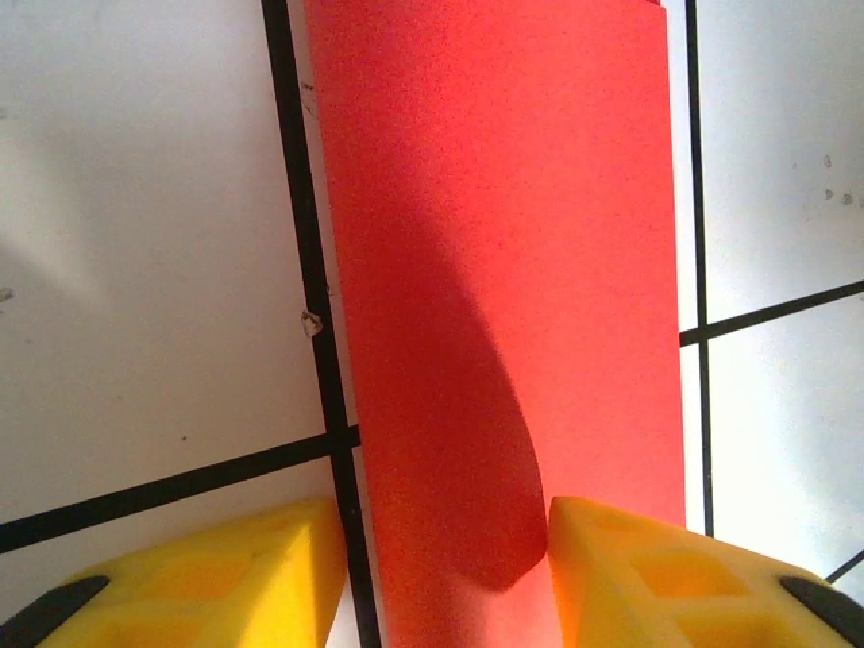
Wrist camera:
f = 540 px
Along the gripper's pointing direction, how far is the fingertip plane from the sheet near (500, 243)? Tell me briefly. About 2.7 centimeters.
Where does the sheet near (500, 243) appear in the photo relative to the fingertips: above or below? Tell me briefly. The sheet near (500, 243) appears above the fingertips in the photo.
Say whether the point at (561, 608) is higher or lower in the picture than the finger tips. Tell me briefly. In the picture, the point at (561, 608) appears lower than the finger tips.
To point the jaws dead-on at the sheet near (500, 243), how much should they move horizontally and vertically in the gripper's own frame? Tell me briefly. Slide 1.2 centimeters right and 4.2 centimeters up.
